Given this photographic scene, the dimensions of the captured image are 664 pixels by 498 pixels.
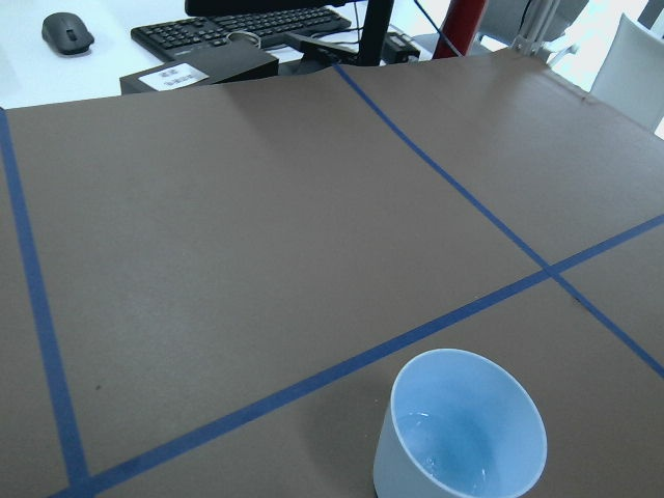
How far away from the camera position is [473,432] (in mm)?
277

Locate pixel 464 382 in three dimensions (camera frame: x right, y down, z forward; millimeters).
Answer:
(74, 76, 268)

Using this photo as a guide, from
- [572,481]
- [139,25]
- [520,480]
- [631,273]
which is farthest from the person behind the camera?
[139,25]

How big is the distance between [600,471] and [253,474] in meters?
0.225

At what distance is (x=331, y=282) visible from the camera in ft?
1.280

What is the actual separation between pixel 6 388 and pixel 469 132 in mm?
544

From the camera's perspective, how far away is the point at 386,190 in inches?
19.37

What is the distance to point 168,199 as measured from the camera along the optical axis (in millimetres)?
426

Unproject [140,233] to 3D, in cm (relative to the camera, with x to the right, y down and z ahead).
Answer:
(-15.7, -1.1, 39.2)

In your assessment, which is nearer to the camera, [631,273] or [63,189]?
[63,189]

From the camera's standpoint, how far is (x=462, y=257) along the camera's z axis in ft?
1.442

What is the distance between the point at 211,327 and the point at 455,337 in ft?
0.608

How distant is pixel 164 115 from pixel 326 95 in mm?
205

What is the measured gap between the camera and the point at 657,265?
19.01 inches

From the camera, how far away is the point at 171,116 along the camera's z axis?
1.703 feet

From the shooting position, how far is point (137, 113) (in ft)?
1.683

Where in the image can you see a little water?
(449, 461)

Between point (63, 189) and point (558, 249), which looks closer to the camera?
point (63, 189)
